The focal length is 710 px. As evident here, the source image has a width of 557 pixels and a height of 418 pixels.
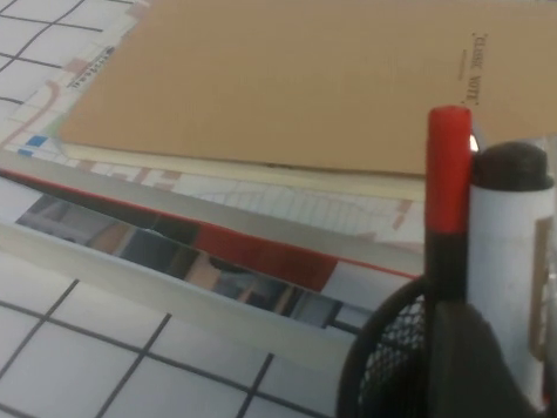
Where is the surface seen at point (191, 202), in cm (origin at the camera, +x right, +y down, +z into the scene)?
(-3.3, -0.2, 27.4)

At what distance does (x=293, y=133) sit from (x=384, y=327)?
4.92 inches

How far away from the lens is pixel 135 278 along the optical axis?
28.9 centimetres

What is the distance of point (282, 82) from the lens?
0.308 meters

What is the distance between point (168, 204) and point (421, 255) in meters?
0.101

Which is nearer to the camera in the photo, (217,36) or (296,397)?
(296,397)

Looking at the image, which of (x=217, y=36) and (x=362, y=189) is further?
(x=217, y=36)

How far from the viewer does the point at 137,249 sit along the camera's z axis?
284 mm

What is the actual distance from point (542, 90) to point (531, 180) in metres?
0.170

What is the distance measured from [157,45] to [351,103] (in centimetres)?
10.6

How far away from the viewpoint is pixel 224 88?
0.309 meters

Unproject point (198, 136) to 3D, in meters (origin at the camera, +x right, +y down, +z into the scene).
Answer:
(-0.032, -0.029, 0.287)

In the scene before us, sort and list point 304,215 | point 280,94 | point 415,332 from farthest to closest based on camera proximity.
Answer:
point 280,94 → point 304,215 → point 415,332

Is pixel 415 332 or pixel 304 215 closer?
pixel 415 332

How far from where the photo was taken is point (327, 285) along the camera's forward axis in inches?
10.25

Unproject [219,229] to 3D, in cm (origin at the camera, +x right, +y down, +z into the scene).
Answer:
(-2.3, 0.8, 27.6)

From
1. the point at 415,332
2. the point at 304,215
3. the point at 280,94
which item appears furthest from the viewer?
the point at 280,94

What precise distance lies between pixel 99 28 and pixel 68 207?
20.4cm

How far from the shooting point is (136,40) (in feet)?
1.130

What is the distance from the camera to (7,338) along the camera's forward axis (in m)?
0.308

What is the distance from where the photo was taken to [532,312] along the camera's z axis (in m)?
0.139

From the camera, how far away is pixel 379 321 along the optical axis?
17.2cm

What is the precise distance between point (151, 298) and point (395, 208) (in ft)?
0.366
